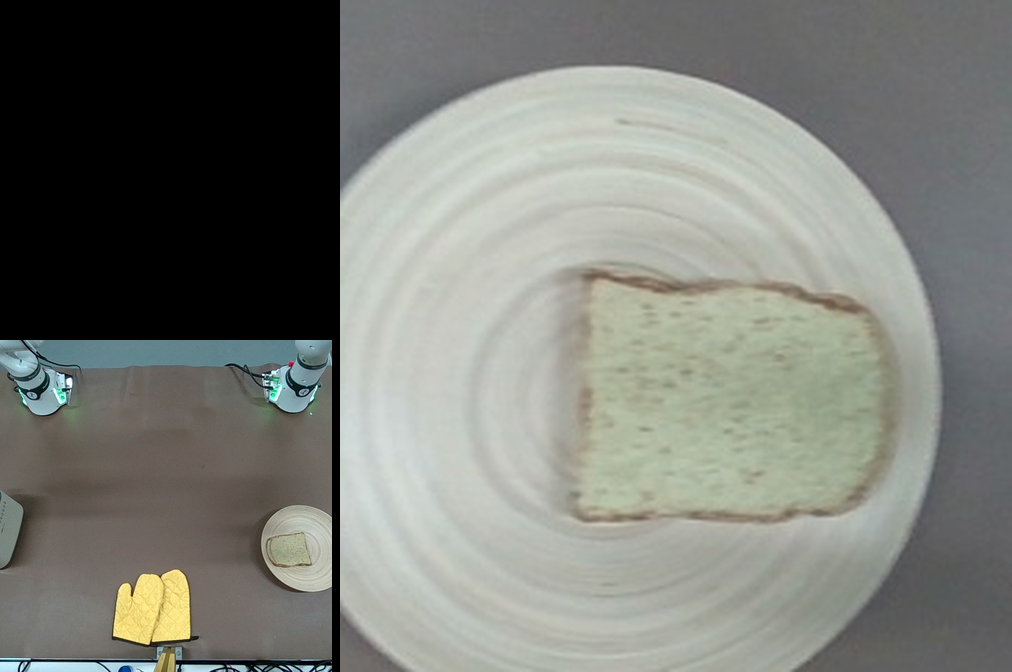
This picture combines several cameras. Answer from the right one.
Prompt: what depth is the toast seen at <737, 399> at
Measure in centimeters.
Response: 49.6 centimeters

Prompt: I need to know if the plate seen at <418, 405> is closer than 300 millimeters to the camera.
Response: no

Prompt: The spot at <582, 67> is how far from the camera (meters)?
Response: 0.515 meters

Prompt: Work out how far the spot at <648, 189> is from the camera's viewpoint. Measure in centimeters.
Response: 50.0 centimeters

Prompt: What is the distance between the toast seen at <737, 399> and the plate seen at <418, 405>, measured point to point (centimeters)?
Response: 14.8 centimeters

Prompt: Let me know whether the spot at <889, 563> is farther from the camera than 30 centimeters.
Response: yes

